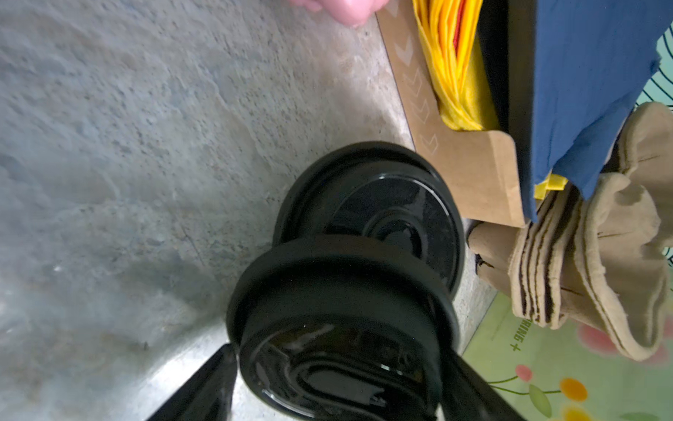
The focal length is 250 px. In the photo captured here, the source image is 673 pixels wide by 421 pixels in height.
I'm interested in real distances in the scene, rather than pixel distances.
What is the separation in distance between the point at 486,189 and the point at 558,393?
0.20m

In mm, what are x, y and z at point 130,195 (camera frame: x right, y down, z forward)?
(-68, -5, 81)

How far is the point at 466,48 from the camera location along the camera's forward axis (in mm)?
110

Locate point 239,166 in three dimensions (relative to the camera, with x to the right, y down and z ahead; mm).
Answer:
(-39, -17, 100)

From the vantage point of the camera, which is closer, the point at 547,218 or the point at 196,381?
the point at 196,381

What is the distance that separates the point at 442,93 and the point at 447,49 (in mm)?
17

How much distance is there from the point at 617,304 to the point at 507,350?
0.404 feet

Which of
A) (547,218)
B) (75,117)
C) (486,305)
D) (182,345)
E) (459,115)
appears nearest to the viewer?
(75,117)

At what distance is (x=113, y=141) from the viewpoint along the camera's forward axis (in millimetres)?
76

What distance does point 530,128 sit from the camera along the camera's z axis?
109mm

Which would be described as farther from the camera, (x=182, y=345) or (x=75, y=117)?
(x=182, y=345)

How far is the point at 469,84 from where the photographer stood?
0.409 ft

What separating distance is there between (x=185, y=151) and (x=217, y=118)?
0.64 inches

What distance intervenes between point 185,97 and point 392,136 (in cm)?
10.7

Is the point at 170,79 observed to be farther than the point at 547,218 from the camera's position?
No

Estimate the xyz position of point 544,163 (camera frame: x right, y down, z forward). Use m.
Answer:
(0.130, -0.027, 0.158)

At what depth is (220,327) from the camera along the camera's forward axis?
0.345 feet

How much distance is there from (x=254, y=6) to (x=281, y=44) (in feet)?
0.05

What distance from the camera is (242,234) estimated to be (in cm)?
10.5

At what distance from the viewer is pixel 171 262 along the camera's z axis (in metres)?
0.09

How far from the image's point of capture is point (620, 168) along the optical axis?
0.653 ft

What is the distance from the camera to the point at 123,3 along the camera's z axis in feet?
0.24

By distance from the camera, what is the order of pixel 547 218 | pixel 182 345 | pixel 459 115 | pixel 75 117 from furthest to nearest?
pixel 547 218, pixel 459 115, pixel 182 345, pixel 75 117
